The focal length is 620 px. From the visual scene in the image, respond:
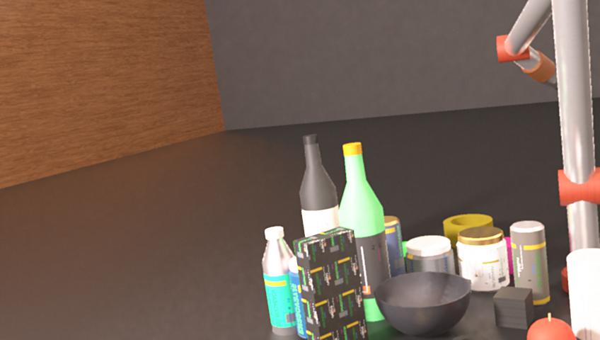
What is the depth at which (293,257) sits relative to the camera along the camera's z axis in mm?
1048

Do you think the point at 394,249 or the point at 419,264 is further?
the point at 394,249

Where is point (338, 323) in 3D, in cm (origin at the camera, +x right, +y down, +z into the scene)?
(5.8, 23.0, 92.8)

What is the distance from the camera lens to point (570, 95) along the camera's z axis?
0.938 metres

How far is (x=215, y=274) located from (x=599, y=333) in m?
0.837

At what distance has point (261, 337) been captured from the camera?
1.056 metres

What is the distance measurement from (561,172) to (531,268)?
0.167m

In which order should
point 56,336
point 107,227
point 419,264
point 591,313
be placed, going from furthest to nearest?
point 107,227
point 56,336
point 419,264
point 591,313

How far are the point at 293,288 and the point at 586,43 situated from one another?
1.906 ft

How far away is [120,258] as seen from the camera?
5.558 feet

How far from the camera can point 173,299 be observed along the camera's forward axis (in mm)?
1307

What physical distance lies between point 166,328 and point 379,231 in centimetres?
44.3

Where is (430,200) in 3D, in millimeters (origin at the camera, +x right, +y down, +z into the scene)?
(389, 90, 1844)

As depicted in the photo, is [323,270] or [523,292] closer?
[323,270]

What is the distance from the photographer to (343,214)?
104.3 centimetres

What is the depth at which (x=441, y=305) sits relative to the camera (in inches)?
36.09

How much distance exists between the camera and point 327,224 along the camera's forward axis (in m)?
1.264
